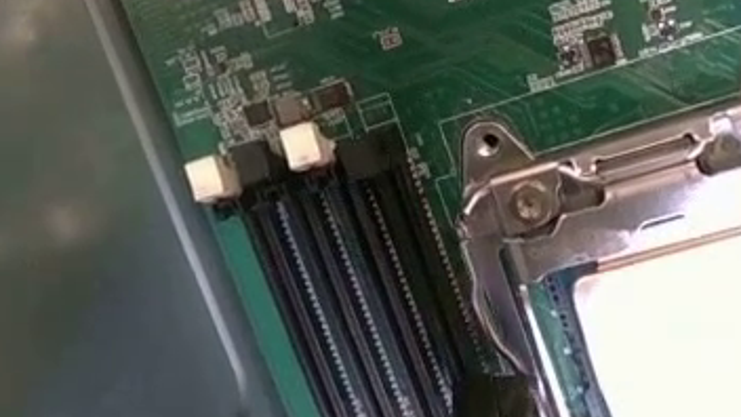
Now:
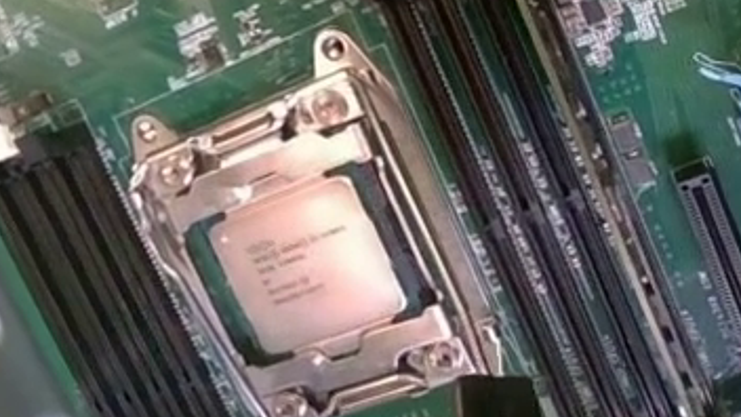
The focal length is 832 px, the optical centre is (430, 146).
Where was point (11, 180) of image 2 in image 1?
[299, 195]
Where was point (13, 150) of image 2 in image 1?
[325, 158]
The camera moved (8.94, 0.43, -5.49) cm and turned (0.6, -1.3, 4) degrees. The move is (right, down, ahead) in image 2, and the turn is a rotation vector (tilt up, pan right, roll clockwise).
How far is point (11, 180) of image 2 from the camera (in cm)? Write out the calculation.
In image 1: (299, 195)
Lens distortion: small
Corrected for the turn = (299, 195) rotated by (-0.6, 1.3, -4) degrees = (322, 212)
Shift in x = 322 - 11 = 311 px
Pixels from centre = 322 - 430 = -108 px
Depth = (focal length · move right - pixels from centre · move ahead) / shift = (832 · 8.94 - (-108) · (-5.49)) / 311 = (7438.08 - 592.92) / 311 = 6845.16 / 311 = 22.0 cm
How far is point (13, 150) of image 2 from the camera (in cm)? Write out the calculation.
In image 1: (325, 158)
Lens distortion: small
Corrected for the turn = (325, 158) rotated by (-0.6, 1.3, -4) degrees = (345, 173)
Shift in x = 345 - 13 = 332 px
Pixels from centre = 345 - 430 = -85 px
Depth = (focal length · move right - pixels from centre · move ahead) / shift = (832 · 8.94 - (-85) · (-5.49)) / 332 = (7438.08 - 466.65) / 332 = 6971.43 / 332 = 21.0 cm
